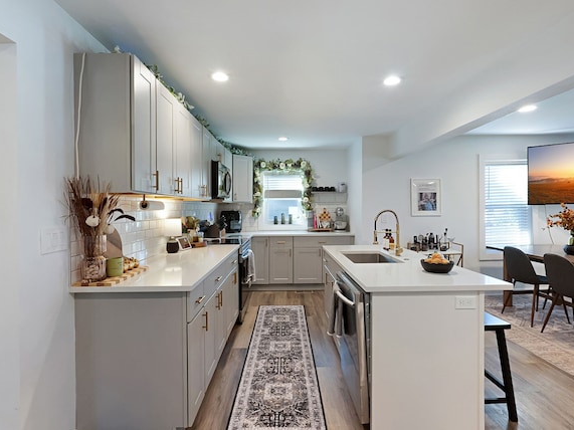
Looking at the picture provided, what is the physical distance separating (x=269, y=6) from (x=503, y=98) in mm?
1888

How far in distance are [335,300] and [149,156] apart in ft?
5.31

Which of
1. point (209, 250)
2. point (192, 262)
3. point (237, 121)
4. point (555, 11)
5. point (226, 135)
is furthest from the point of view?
point (226, 135)

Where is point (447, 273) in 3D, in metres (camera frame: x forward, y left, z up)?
(2.05, -1.07, -0.39)

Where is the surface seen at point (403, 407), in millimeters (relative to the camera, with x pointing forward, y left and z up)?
(1757, -665, -1098)

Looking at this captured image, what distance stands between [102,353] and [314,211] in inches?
169

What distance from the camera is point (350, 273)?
2.04 metres

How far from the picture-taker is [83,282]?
178 cm

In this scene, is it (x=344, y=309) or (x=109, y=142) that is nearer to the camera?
(x=109, y=142)

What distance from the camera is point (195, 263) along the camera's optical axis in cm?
245

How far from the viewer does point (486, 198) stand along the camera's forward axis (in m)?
4.91

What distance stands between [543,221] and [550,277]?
207cm

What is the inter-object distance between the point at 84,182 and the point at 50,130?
32 cm

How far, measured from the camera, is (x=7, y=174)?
4.62ft

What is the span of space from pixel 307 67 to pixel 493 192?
4072 mm

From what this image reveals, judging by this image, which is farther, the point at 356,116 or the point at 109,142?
the point at 356,116

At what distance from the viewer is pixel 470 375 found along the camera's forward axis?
176 cm

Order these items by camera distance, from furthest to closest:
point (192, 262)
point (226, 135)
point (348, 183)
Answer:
point (348, 183)
point (226, 135)
point (192, 262)

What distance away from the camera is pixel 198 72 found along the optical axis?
2511mm

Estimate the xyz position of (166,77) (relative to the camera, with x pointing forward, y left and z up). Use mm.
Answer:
(2592, 1017, 1156)

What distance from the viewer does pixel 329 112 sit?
353 cm

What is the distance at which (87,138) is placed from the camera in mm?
1794

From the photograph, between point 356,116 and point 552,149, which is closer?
point 356,116
